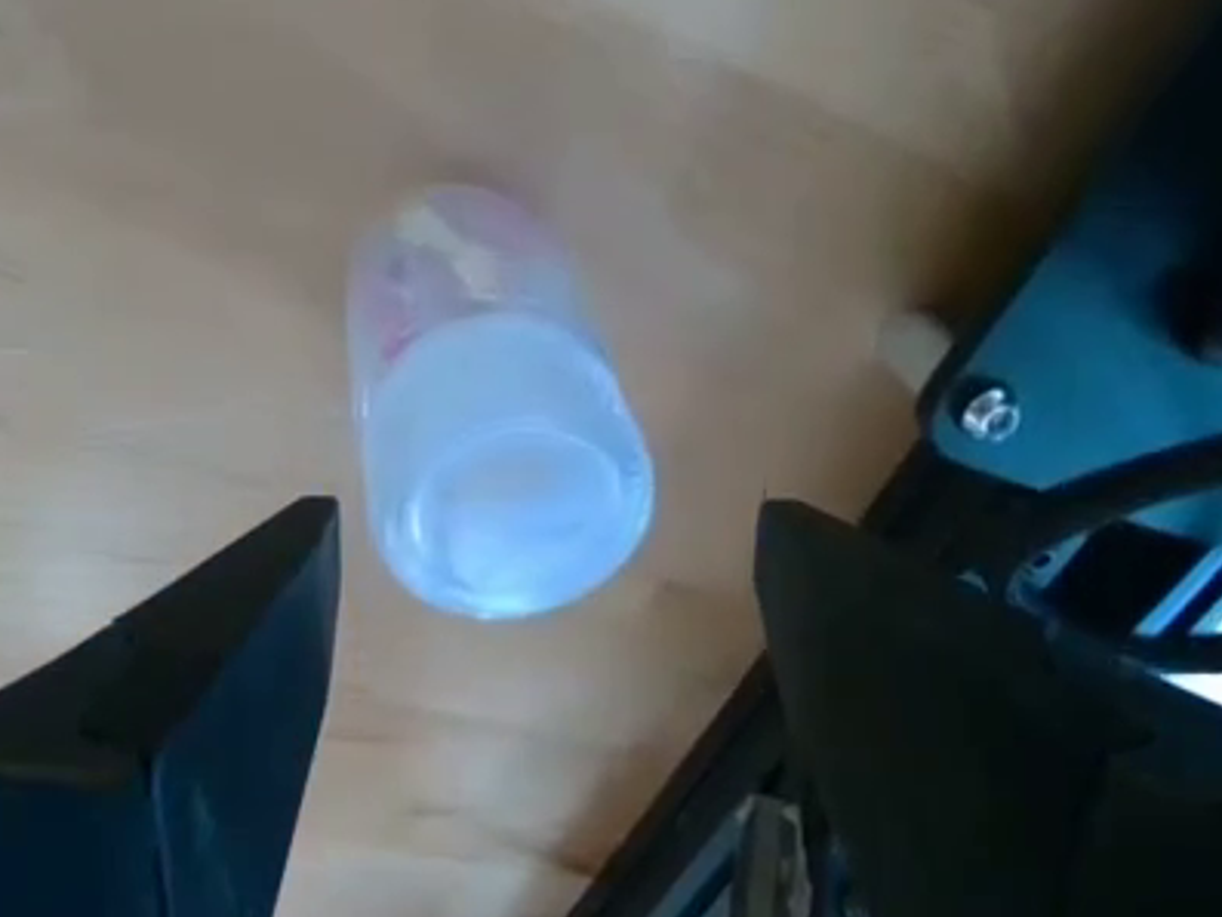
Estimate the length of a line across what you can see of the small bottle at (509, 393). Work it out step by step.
Real size ≈ 3.2 cm
Opposite edges: (360, 455), (608, 353)
Apparent size = √((608 - 360)² + (455 - 353)²) = 268 px
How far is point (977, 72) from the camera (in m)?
0.16
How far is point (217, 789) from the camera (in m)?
0.07
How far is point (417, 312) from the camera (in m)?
0.12
